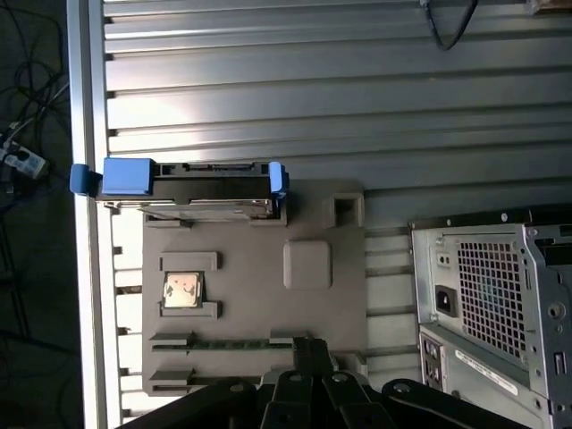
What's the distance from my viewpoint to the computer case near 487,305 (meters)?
about 0.256 m
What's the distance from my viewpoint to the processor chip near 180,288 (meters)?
about 0.332 m
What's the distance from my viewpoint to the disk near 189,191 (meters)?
about 0.199 m
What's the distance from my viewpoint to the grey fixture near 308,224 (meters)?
about 0.347 m
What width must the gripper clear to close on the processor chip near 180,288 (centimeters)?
about 3.4 cm
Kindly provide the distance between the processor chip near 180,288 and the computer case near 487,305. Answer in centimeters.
about 25.8 cm
